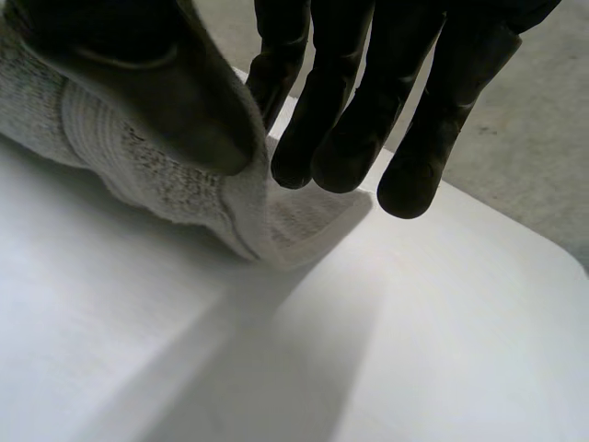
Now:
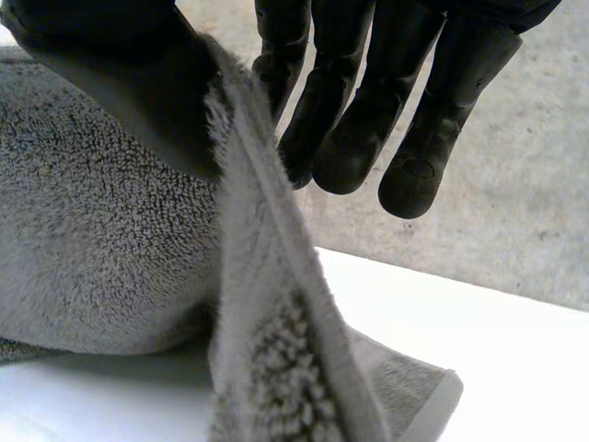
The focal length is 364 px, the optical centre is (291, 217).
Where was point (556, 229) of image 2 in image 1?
[497, 128]
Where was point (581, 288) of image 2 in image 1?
[494, 185]
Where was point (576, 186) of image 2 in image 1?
[531, 90]
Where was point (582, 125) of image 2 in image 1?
[565, 26]
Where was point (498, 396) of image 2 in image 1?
[374, 233]
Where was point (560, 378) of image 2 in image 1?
[431, 236]
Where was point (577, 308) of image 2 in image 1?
[484, 201]
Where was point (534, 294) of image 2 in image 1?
[455, 181]
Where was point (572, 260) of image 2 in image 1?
[498, 159]
